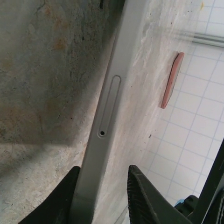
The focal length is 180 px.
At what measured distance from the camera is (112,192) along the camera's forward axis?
0.315 m

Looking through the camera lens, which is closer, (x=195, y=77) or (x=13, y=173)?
(x=13, y=173)

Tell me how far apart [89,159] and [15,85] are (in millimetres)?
39

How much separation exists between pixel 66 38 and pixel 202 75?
31.19 inches

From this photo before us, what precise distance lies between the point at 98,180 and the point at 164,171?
0.739m

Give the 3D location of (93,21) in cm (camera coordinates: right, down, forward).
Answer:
(-1.0, -4.8, 9.6)

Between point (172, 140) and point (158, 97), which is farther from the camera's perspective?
point (172, 140)

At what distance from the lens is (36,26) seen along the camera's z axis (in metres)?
0.065

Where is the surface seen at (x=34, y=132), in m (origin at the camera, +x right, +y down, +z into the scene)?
(-0.036, 0.010, 0.084)

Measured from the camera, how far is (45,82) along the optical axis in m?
0.079

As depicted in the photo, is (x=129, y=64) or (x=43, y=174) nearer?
(x=129, y=64)

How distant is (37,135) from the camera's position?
8.6 cm

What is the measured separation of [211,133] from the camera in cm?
72.0

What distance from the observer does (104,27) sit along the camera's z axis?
10.8 centimetres

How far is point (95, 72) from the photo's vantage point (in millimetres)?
117

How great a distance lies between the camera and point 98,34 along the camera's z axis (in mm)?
104

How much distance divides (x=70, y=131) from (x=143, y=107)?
0.199 meters
